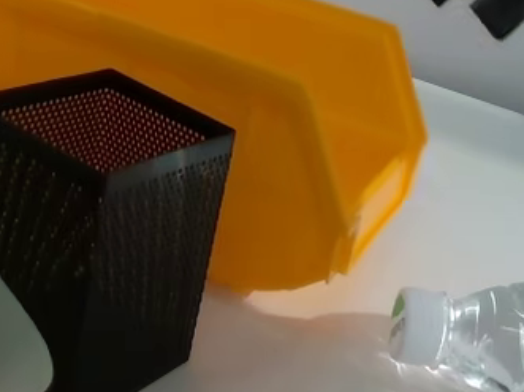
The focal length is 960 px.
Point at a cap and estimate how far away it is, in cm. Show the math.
Location: (420, 315)
Edge pixels: (411, 365), (424, 291)
Size in the image = √((424 - 411)² + (365 - 291)²) = 75 px
Real size ≈ 3.1 cm
Distance = focal length · real size / size in the image = 960 · 3.1 / 75 = 39.7 cm
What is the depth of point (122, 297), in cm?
35.2
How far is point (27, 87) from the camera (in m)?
0.37
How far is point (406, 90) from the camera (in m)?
0.54
